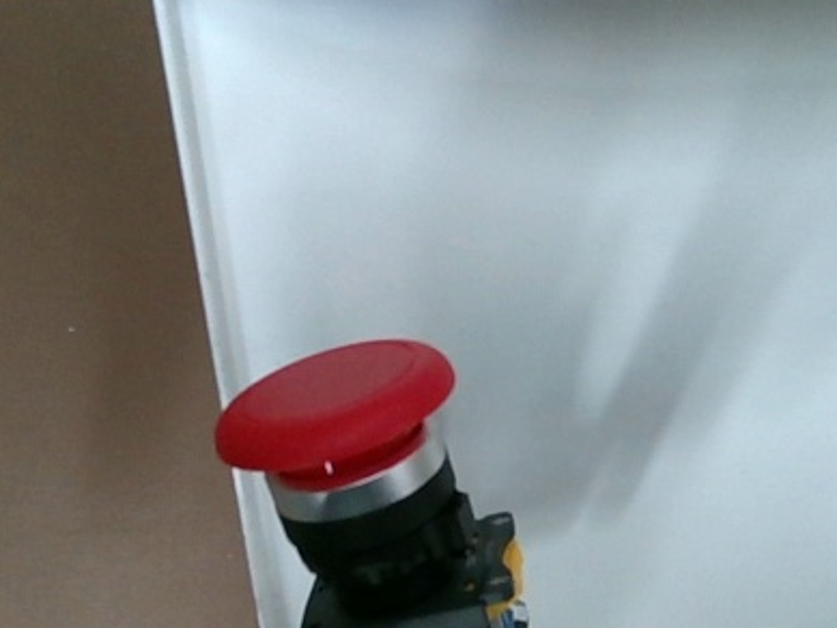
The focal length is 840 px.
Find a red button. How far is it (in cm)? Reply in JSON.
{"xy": [336, 416], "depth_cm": 13.5}
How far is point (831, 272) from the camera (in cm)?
26.4
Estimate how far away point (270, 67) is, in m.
0.242
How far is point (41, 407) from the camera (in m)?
0.282
